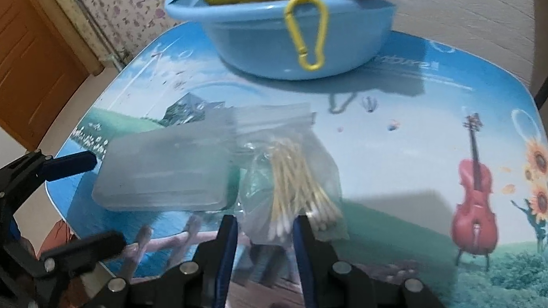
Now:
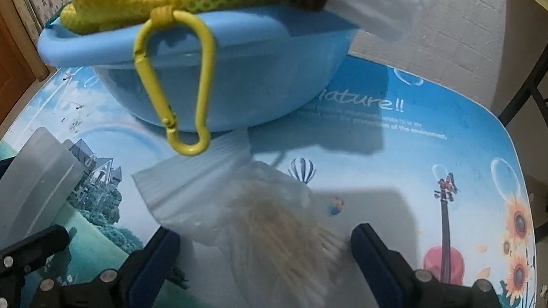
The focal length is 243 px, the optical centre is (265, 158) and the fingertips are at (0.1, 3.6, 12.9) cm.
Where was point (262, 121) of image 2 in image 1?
[339, 72]
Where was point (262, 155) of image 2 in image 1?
[340, 94]
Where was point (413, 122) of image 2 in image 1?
[445, 77]
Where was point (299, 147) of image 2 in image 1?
[365, 90]
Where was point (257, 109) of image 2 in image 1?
[336, 60]
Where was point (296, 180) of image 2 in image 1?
[365, 109]
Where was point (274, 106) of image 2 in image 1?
[347, 61]
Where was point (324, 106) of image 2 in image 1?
[379, 66]
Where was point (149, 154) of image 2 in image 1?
[256, 96]
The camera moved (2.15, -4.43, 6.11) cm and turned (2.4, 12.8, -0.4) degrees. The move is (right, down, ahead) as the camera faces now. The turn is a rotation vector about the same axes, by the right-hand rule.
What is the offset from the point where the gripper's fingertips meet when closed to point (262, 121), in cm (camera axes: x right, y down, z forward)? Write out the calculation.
In image 1: (339, 72)
Lens distortion: too large to triangulate
Depth: about 14.6 cm
Right of the camera = (x - centre x) * depth / focal length = (262 - 265) * 14.6 / 243 = -0.2 cm
Down from the camera = (y - centre y) * depth / focal length = (121 - 158) * 14.6 / 243 = -2.2 cm
Offset = (right, down, depth) - fingertips = (-0.2, -2.2, 14.6) - (0.1, 3.6, 12.9) = (-0.3, -5.8, 1.7) cm
Between the fingers? no
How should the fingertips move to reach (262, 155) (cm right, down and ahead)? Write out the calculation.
In image 1: (340, 94)
Lens distortion: too large to triangulate
Depth: about 14.9 cm
Right of the camera = (x - centre x) * depth / focal length = (262 - 265) * 14.9 / 243 = -0.2 cm
Down from the camera = (y - centre y) * depth / focal length = (155 - 158) * 14.9 / 243 = -0.2 cm
Offset = (right, down, depth) - fingertips = (-0.2, -0.2, 14.9) - (0.1, 3.6, 12.9) = (-0.3, -3.8, 2.0) cm
Between the fingers? no
